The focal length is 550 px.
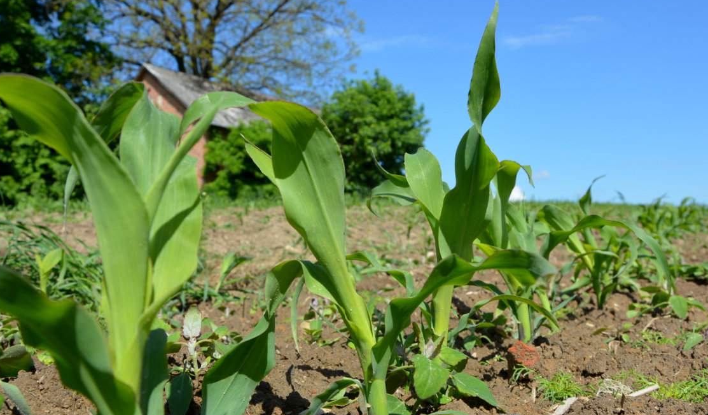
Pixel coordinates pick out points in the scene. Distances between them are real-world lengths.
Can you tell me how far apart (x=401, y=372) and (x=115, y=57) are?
2035 centimetres

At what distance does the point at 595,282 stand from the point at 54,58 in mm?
18078

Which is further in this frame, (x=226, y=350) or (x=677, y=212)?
(x=677, y=212)

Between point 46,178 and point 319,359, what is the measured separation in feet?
44.9

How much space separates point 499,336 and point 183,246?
1.58 meters

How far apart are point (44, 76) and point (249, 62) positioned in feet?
23.2

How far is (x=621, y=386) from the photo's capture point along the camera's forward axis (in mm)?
1765

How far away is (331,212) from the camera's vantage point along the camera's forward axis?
1.27m

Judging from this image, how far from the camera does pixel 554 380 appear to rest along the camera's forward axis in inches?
73.2

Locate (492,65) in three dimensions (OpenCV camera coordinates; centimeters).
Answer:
(32, -33, 130)

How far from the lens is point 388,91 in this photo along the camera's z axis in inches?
589

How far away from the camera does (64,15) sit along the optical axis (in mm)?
17329

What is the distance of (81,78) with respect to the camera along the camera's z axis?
58.0 ft

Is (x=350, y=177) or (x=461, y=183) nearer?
(x=461, y=183)

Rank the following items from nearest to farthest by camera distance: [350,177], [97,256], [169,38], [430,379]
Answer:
1. [430,379]
2. [97,256]
3. [350,177]
4. [169,38]

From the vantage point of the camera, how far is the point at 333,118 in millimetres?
13824

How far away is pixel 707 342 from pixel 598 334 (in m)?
0.40

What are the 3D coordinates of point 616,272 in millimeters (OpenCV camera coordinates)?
(1423, 354, 2988)

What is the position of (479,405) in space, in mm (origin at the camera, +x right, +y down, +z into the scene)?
(392, 615, 1709)

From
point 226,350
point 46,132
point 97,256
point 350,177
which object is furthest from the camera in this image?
point 350,177

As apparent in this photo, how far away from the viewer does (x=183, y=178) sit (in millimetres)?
1116

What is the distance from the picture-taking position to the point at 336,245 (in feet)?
4.16

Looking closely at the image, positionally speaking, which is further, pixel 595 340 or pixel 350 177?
pixel 350 177
